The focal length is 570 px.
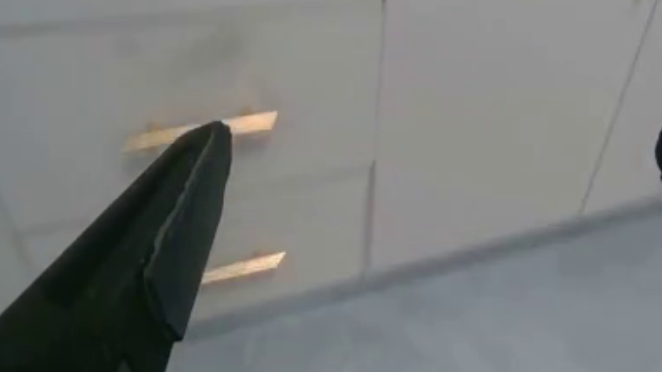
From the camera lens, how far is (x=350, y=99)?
67.7cm

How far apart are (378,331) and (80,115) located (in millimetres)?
543

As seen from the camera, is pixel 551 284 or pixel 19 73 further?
pixel 551 284

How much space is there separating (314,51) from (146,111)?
7.22 inches

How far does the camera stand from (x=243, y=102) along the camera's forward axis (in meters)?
0.632

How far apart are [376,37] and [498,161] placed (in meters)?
0.323

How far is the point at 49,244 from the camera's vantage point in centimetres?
67.7

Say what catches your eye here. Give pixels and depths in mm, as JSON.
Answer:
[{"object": "stacked drawers", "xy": [151, 30], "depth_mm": 547}]

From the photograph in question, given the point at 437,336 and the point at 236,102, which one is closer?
the point at 236,102

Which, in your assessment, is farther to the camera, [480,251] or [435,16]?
[480,251]

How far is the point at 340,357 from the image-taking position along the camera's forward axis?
0.873 metres

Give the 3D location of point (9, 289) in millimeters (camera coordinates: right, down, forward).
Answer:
(-360, 116, 701)

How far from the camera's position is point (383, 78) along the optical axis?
672 mm

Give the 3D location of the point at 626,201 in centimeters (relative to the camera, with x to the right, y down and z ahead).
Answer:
(58.3, 3.2, 105.6)

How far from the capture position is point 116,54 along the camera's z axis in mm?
553

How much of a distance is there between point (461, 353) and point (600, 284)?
1.036ft

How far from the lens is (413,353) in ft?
2.879

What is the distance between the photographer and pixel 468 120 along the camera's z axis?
0.768 meters
